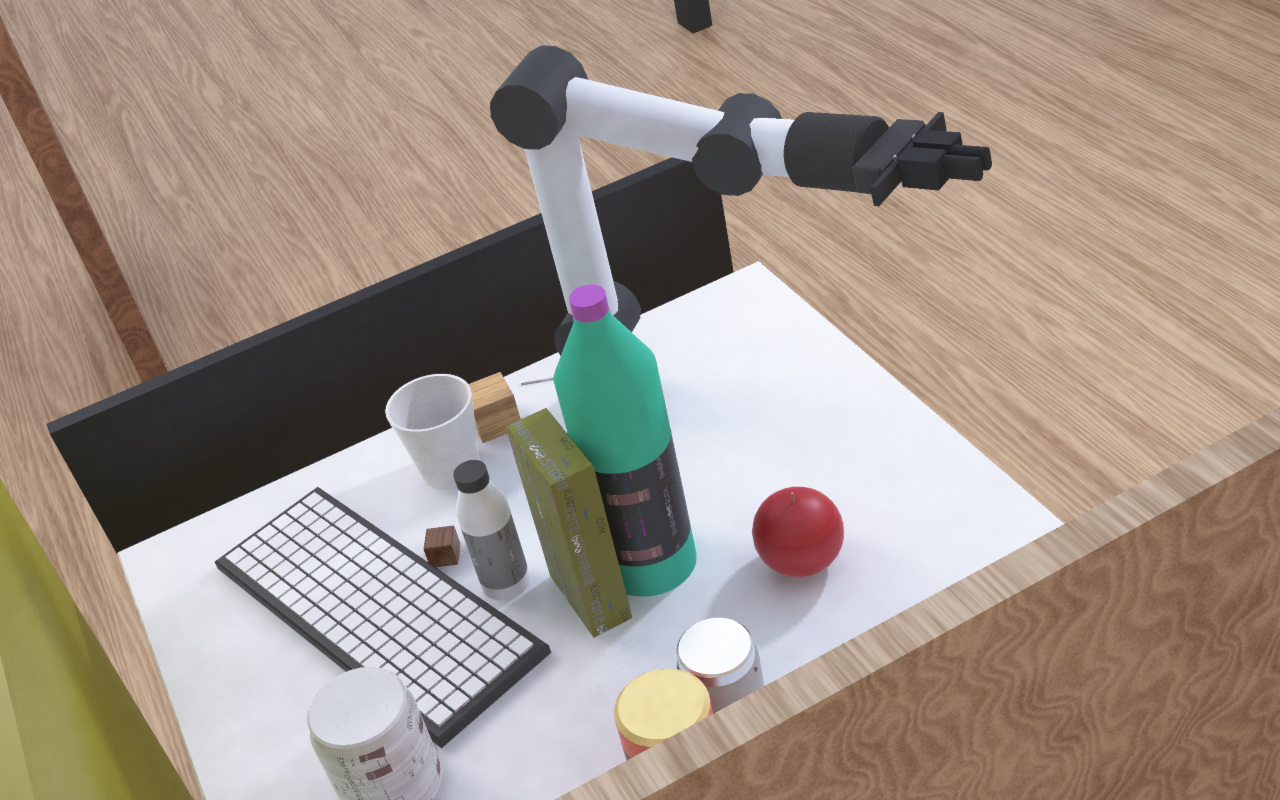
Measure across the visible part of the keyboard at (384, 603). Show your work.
Physical size ~ 13.1 cm
Edge pixels: (337, 663), (421, 558)
Apparent size = sqrt((421 - 337)**2 + (663 - 558)**2) = 134 px
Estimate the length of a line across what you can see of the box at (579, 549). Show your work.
Physical size ~ 21.0 cm
Edge pixels: (538, 411), (604, 631)
Apparent size = sqrt((604 - 538)**2 + (631 - 411)**2) = 230 px
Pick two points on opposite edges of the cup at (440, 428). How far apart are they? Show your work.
Physical size ~ 7.7 cm
Edge pixels: (406, 449), (473, 410)
Apparent size = sqrt((473 - 406)**2 + (449 - 410)**2) = 78 px
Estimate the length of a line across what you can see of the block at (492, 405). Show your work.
Physical size ~ 6.2 cm
Edge pixels: (482, 379), (503, 434)
Apparent size = sqrt((503 - 482)**2 + (434 - 379)**2) = 59 px
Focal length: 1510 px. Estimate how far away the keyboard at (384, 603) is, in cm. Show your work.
Distance = focal length * physical size / apparent size = 1510 * 13.1 / 134 = 147.6 cm
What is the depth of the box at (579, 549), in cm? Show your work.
Distance = focal length * physical size / apparent size = 1510 * 21.0 / 230 = 137.9 cm
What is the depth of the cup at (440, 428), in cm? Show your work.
Distance = focal length * physical size / apparent size = 1510 * 7.7 / 78 = 149.1 cm
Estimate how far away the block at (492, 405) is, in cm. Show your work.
Distance = focal length * physical size / apparent size = 1510 * 6.2 / 59 = 158.7 cm
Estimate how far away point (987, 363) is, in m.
2.505
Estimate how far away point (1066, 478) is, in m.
2.274
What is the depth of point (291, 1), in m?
4.144
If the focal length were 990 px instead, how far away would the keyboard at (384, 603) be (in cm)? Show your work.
Distance = focal length * physical size / apparent size = 990 * 13.1 / 134 = 96.8 cm
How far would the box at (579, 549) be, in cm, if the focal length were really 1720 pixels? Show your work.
Distance = focal length * physical size / apparent size = 1720 * 21.0 / 230 = 157.0 cm
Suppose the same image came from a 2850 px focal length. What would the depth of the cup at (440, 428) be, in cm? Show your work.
Distance = focal length * physical size / apparent size = 2850 * 7.7 / 78 = 281.3 cm
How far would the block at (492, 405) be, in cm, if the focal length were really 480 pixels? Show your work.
Distance = focal length * physical size / apparent size = 480 * 6.2 / 59 = 50.4 cm
